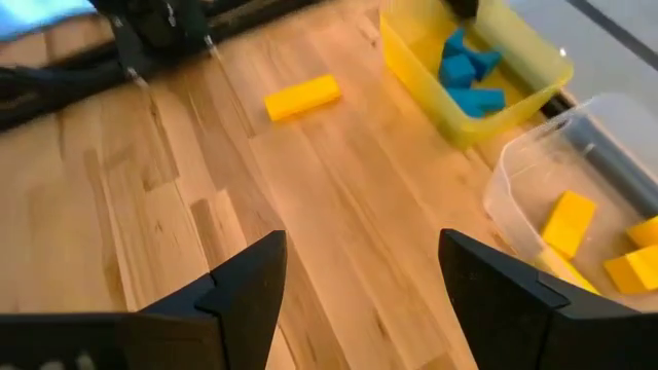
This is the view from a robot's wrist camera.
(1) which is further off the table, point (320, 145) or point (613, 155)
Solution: point (613, 155)
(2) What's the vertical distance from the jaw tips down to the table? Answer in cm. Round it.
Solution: 23
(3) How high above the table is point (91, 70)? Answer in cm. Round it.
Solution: 2
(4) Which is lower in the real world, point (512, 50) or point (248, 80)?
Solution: point (248, 80)
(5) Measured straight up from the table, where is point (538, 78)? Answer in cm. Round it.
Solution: 4
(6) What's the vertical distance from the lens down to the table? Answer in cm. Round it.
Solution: 34
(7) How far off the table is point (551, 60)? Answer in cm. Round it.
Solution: 6
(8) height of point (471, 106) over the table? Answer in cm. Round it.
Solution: 2
